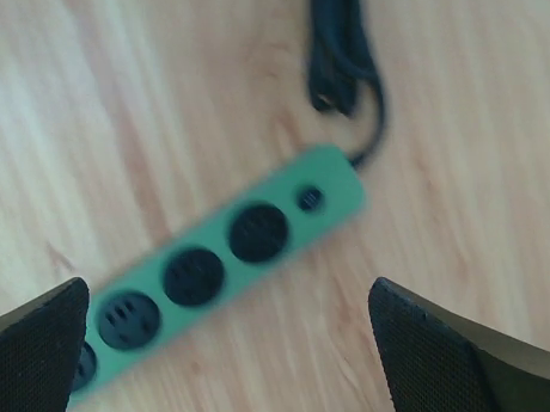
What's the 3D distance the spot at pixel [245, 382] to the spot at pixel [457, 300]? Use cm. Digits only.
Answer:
15.4
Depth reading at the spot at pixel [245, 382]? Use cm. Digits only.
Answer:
30.2
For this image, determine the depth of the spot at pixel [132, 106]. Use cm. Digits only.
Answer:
27.2
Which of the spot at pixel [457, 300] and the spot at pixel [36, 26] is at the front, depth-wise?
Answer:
spot at pixel [36, 26]
